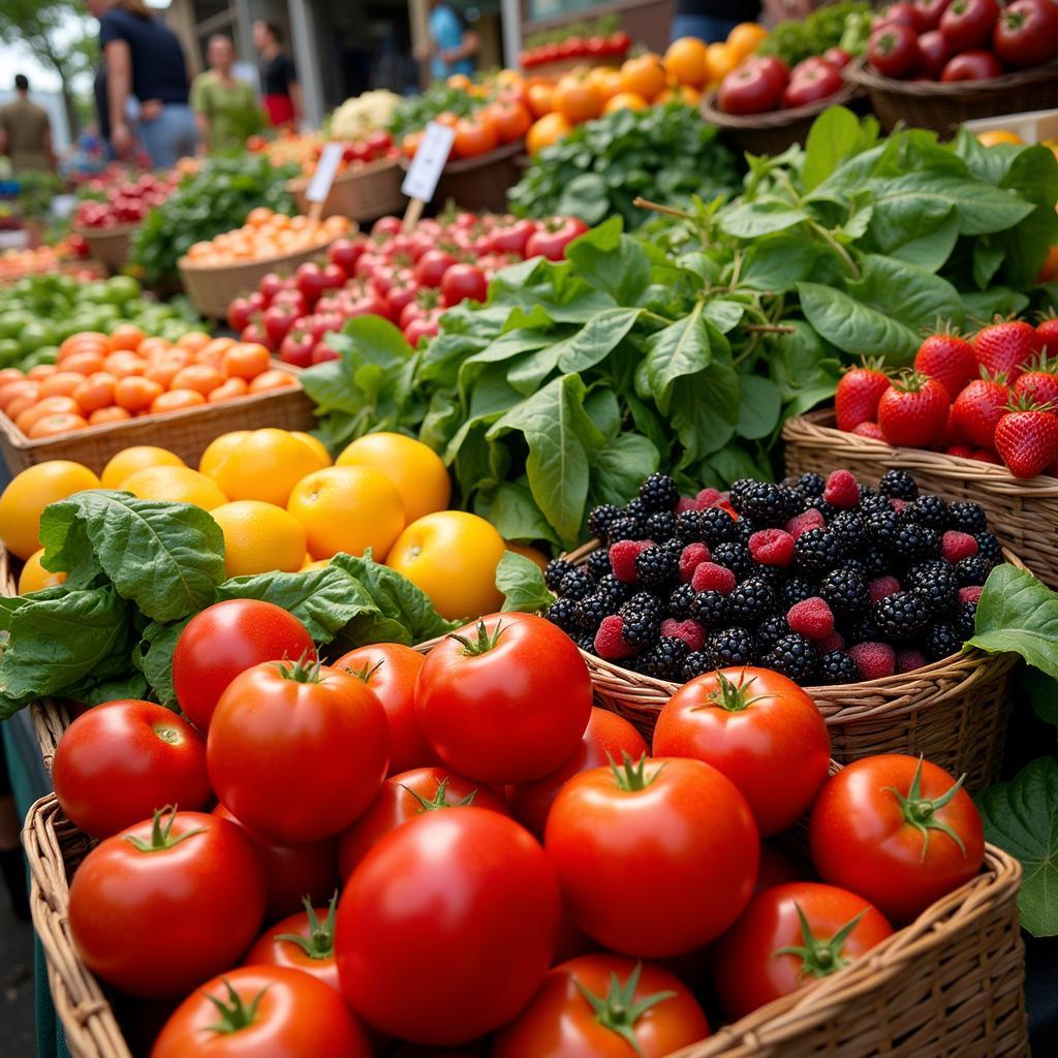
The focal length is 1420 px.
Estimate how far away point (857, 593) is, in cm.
66.7
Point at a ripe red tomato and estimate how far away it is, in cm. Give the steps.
Pixel: (447, 926)
Edge pixels: (380, 1027), (516, 825)
Size in the image = sqrt((516 - 380)^2 + (1027 - 825)^2) = 244 px
Real size: about 8.6 cm
Depth = focal length * real size / size in the image = 1420 * 8.6 / 244 = 50.0 cm
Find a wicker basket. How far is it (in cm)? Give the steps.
Pixel: (872, 709)
Edge pixels: (592, 680), (1008, 718)
Size in the image = sqrt((1008 - 592)^2 + (718 - 680)^2) = 418 px
Real size: about 19.1 cm
Depth = focal length * real size / size in the image = 1420 * 19.1 / 418 = 64.9 cm
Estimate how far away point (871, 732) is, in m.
0.636
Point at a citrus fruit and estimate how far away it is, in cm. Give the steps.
Pixel: (452, 562)
Edge pixels: (408, 526), (501, 603)
Size in the image = sqrt((501 - 408)^2 + (603 - 526)^2) = 121 px
Real size: about 6.8 cm
Depth = focal length * real size / size in the image = 1420 * 6.8 / 121 = 79.8 cm
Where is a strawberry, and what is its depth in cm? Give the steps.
Pixel: (913, 411)
Edge pixels: (890, 443), (936, 381)
Size in the image = sqrt((936 - 890)^2 + (443 - 381)^2) = 77 px
Real size: about 4.2 cm
Depth = focal length * real size / size in the image = 1420 * 4.2 / 77 = 77.5 cm
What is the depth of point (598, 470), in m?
0.839
